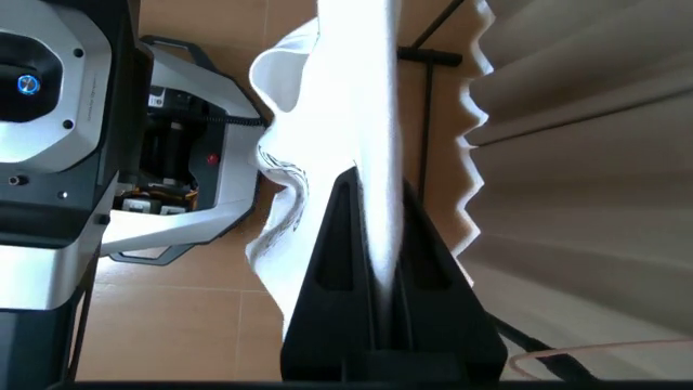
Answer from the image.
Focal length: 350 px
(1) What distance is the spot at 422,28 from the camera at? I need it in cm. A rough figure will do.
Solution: 120 cm from the camera.
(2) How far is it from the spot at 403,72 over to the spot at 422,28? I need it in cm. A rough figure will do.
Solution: Around 17 cm, point to point.
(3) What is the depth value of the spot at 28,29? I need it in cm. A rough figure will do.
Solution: The depth is 28 cm.
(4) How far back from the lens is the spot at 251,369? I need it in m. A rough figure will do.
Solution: The spot at 251,369 sits about 1.17 m away.
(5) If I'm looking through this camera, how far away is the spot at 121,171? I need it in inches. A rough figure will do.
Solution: It's 15 in away.
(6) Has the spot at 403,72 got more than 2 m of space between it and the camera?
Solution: no
